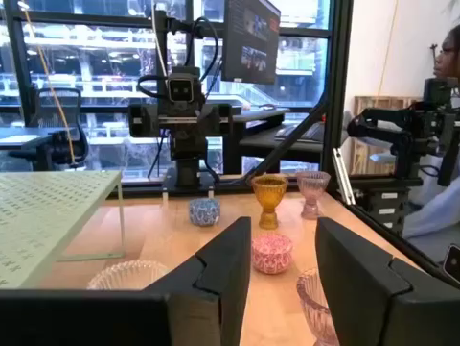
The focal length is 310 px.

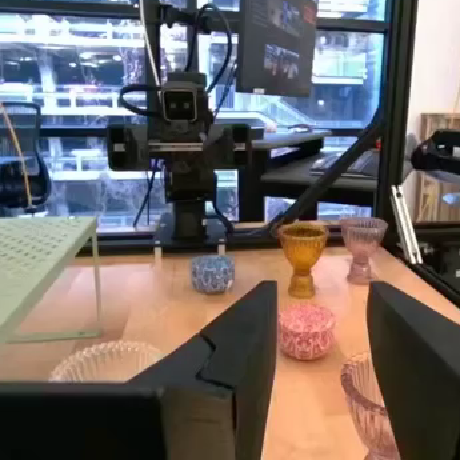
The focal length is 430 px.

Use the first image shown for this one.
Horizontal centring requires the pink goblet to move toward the left.
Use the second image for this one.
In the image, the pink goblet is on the right.
